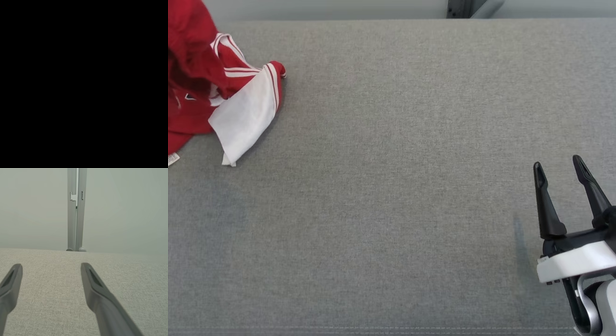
Give me the direct distance from the spot at pixel [114, 259] to the spot at pixel [4, 234]. Use millimeters.
Answer: 535 mm
Give me the direct distance from the spot at pixel [17, 242] to the spot at pixel [159, 249]. Use millimeters.
Answer: 613 mm
Give me the direct distance from the spot at pixel [85, 327] to the spot at pixel [155, 189]. Use millimeters.
Answer: 552 mm
Say the depth of the spot at pixel [17, 243]. Use millimeters.
Answer: 670 mm
Say the depth of the spot at pixel [17, 242]. Use millimeters.
Answer: 668 mm
i need the depth for the spot at pixel [114, 259]
Use millimeters.
Answer: 390 mm
Report the depth value at the spot at pixel [85, 327]. Use millimeters.
Answer: 208 mm
How much distance separates the camera from the spot at pixel [155, 189]? Use millimeters.
Answer: 587 mm
